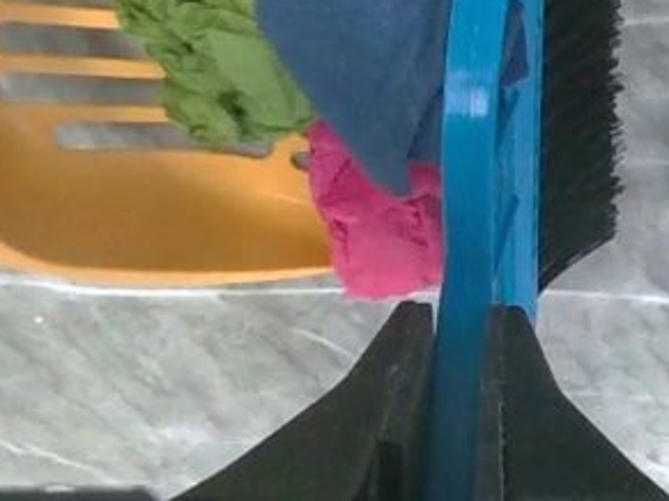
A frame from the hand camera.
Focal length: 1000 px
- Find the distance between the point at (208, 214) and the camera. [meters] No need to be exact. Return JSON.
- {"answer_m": 0.21}
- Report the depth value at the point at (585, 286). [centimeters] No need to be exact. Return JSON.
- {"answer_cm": 24}
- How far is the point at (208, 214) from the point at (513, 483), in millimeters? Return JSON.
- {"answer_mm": 141}
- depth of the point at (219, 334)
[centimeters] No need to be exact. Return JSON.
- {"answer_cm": 27}
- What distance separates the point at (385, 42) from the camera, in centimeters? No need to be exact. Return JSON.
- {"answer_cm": 14}
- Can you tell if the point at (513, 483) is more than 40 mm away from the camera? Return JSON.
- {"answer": true}
